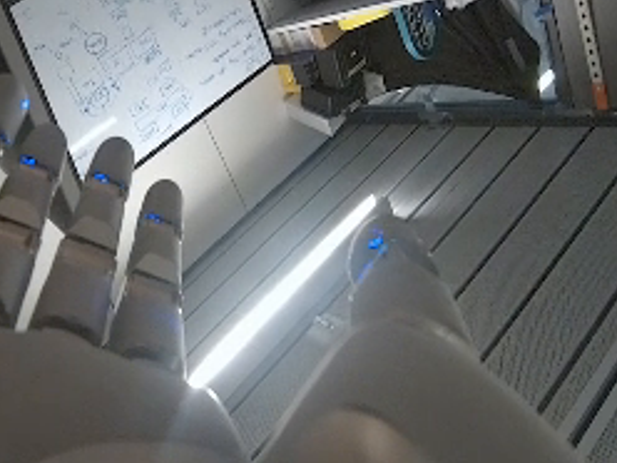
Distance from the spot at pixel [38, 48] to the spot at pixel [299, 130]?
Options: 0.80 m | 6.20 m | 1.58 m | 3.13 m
1.58 m

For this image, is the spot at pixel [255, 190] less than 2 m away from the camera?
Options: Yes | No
No

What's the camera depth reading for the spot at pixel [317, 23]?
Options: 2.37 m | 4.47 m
2.37 m

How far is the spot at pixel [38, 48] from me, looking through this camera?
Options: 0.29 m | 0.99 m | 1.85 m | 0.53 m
1.85 m

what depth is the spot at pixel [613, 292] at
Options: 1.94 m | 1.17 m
1.94 m

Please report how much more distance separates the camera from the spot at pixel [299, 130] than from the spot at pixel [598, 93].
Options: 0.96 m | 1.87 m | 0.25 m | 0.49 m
0.49 m

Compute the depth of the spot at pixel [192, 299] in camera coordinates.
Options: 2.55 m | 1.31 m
2.55 m

